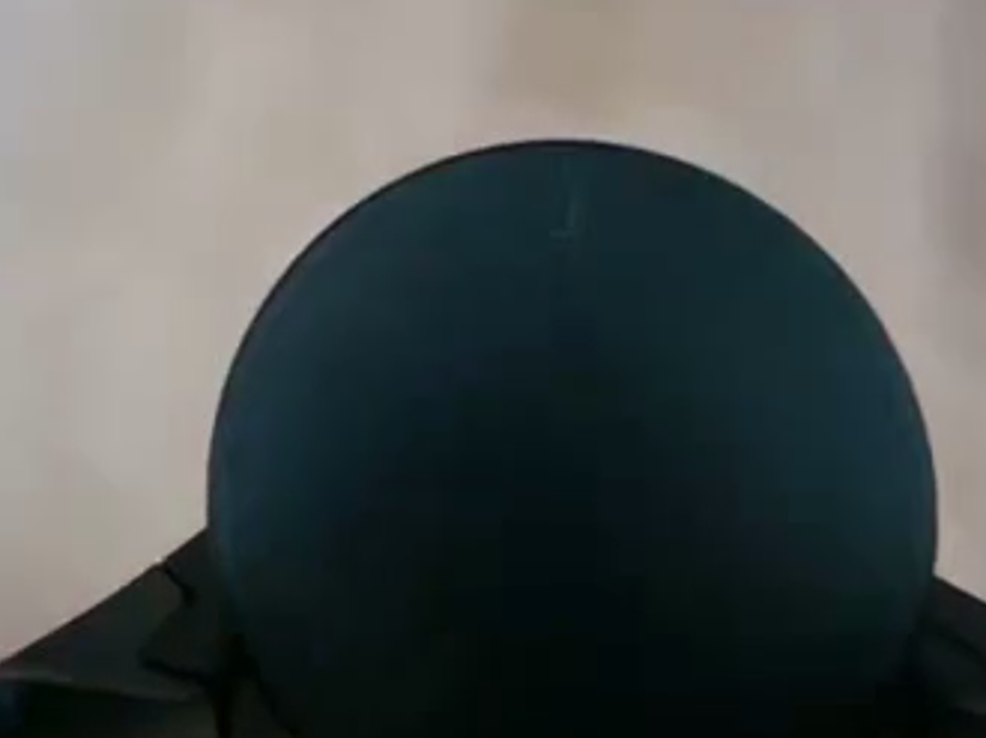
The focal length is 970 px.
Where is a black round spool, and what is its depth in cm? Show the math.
Position in the image: (575, 503)
Endpoints: (210, 494), (933, 494)
Span in the image = 933 - 210 = 723 px
True span ≈ 4.8 cm
Depth = focal length × true span / span in the image = 970 × 4.8 / 723 = 6.4 cm
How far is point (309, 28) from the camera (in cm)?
32.6
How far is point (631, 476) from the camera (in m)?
0.063
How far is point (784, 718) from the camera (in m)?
0.061
